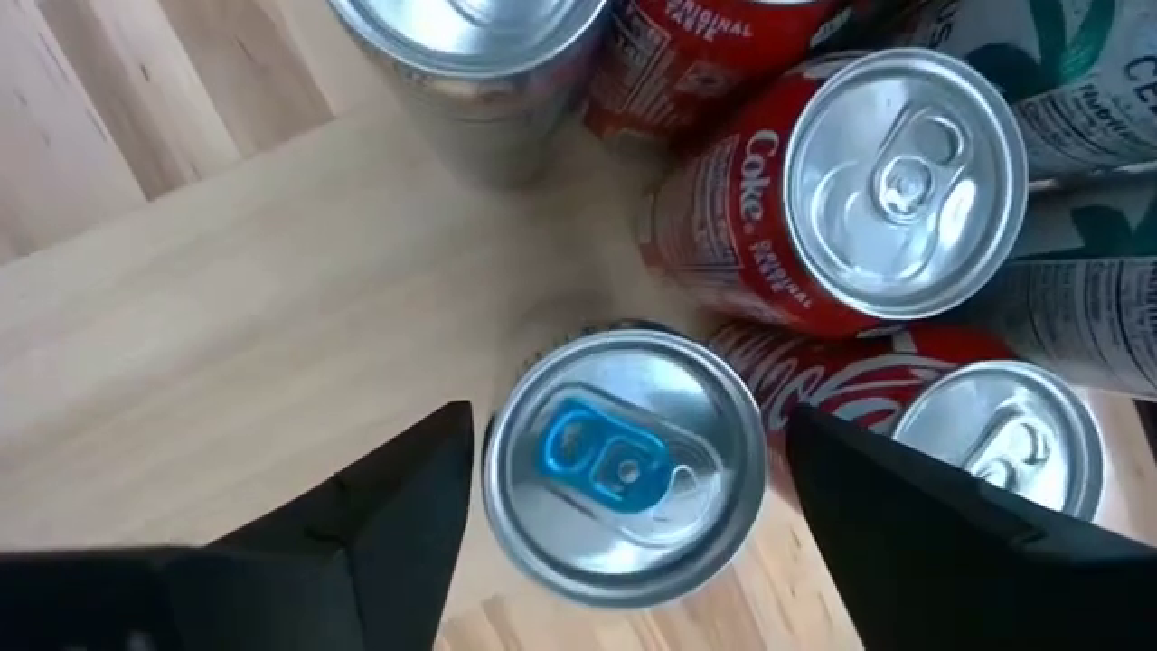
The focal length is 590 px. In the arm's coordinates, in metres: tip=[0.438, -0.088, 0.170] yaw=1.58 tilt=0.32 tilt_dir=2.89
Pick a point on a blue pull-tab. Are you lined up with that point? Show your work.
Blue pull-tab: at (620, 458)
Going straight down, the gripper lands at: (645, 425)
Offset right in the image: about -0.005 m
Offset up in the image: about -0.005 m
Image right, in the arm's axes = (cos(yaw), sin(yaw)) = (cos(1.58), sin(1.58)) = (-0.009, 1.000)
Image up, in the arm's axes = (-sin(yaw), cos(yaw)) = (-1.000, -0.009)
Move = offset right * image right + offset up * image up = -0.005 * (-0.009, 1.000) + (-0.005) * (-1.000, -0.009) = (0.005, -0.005) m
Goal = tip + move = (0.438, -0.088) + (0.005, -0.005) = (0.443, -0.093) m
Length of the move = sqrt(0.005^2 + (-0.005)^2) = 0.007 m
Lined up (within 0.02 m)? 0.007 < 0.02, so yes
